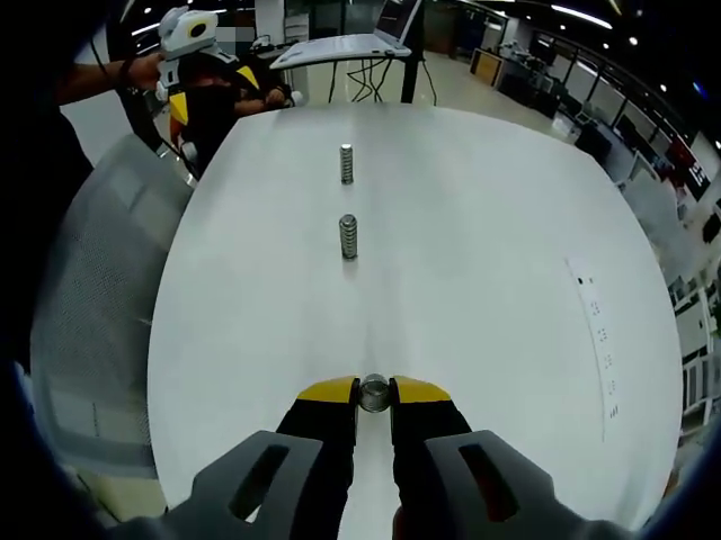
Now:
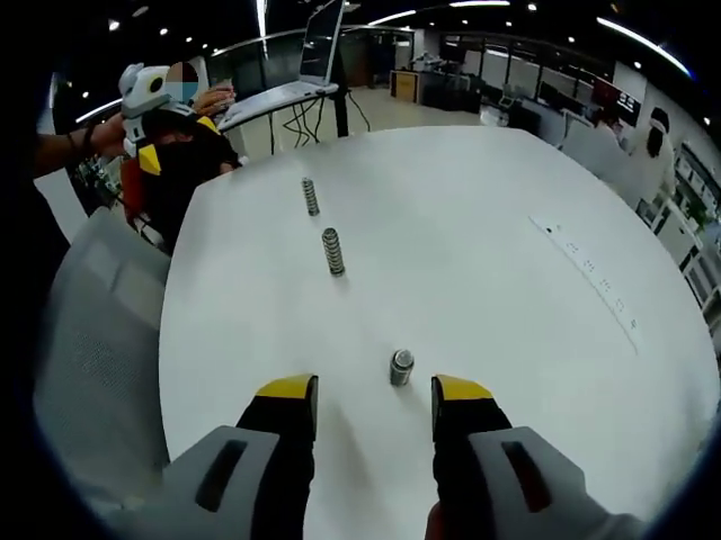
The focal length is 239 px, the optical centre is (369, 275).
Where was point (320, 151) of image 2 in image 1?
[377, 112]
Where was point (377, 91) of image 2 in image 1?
[457, 63]
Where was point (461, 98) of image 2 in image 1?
[539, 98]
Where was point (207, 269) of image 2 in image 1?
[225, 212]
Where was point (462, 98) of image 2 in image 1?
[540, 98]
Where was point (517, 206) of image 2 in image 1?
[558, 241]
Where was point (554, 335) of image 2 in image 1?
[536, 394]
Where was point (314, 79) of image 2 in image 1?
[388, 37]
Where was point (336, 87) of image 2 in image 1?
[408, 52]
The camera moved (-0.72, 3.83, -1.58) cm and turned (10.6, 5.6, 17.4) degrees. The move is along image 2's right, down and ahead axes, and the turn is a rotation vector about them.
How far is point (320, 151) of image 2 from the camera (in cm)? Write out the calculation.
Same point in image 1: (377, 112)
Lens distortion: too large to triangulate
Estimated depth ≈ 49.3 cm
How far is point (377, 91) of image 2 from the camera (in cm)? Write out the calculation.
Same point in image 1: (457, 63)
Lens distortion: too large to triangulate
Estimated depth ≈ 491.0 cm
